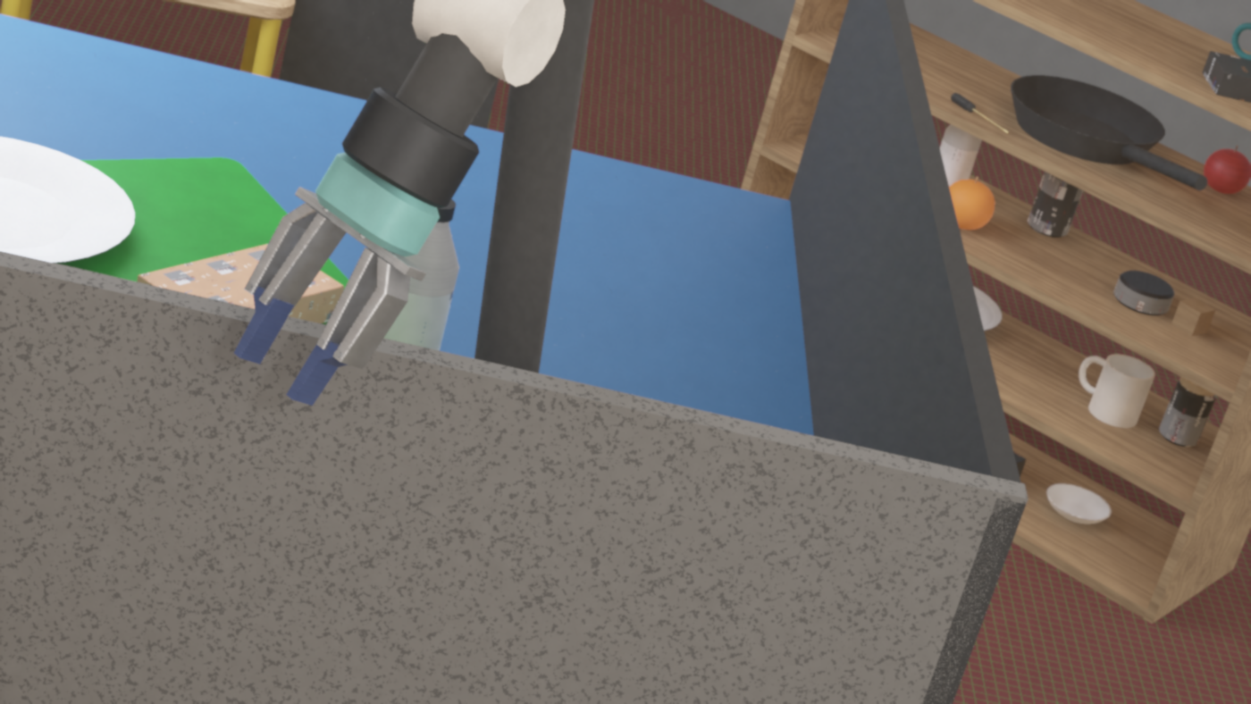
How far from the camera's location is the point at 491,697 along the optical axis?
1765mm

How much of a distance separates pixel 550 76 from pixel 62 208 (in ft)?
2.99

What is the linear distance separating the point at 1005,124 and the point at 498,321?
216.4cm

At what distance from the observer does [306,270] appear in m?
1.58

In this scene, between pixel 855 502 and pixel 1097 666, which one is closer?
pixel 855 502

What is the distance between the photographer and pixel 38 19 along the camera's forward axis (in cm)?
477.8

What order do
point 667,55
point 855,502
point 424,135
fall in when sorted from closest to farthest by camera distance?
point 424,135 → point 855,502 → point 667,55

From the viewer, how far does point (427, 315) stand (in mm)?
2226

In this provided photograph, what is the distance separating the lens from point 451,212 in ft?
7.23

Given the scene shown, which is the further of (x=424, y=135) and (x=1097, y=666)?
(x=1097, y=666)

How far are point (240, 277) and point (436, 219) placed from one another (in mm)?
820

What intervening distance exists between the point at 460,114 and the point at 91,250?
90.3 centimetres

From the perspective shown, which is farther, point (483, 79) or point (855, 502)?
point (855, 502)

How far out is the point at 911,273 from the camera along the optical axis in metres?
2.13

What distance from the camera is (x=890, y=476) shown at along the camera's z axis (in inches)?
66.20

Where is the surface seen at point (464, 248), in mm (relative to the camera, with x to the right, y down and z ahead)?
(-162, -104, 2591)

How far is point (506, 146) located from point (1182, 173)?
2.11 meters

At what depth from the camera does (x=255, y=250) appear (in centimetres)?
239.1

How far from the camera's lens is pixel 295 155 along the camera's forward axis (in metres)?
2.69

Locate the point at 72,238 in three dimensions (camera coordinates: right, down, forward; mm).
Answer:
(-512, -105, 2385)

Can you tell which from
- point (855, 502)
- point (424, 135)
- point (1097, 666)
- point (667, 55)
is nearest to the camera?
point (424, 135)

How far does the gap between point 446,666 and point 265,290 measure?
32.5cm

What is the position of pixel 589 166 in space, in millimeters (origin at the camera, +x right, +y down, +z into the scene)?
(-40, -206, 2858)
